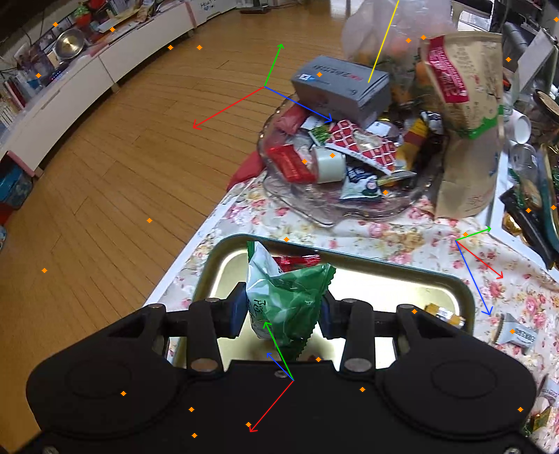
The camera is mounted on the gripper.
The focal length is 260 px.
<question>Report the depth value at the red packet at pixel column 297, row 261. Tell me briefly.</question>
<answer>That's 26.5 centimeters.</answer>
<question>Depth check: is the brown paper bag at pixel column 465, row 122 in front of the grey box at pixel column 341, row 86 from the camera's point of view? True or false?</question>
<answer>true</answer>
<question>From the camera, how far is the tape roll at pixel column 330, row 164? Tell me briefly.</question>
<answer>It's 28.9 centimeters away.</answer>
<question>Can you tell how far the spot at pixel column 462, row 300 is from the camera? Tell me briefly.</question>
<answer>Depth: 23.0 centimeters.</answer>
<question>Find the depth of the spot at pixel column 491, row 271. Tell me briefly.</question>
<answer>The spot at pixel column 491, row 271 sits about 24.9 centimeters away.</answer>
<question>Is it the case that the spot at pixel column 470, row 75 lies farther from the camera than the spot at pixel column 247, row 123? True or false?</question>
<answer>false</answer>
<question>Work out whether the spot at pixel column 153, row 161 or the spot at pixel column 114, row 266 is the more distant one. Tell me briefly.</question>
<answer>The spot at pixel column 153, row 161 is more distant.</answer>
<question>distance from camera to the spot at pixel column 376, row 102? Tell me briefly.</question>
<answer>Somewhere near 28.9 centimeters.</answer>
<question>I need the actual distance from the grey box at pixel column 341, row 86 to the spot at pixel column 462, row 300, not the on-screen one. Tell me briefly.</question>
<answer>Somewhere around 28.9 centimeters.</answer>
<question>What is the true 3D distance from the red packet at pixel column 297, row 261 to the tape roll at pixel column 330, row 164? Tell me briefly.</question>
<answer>Somewhere around 11.6 centimeters.</answer>
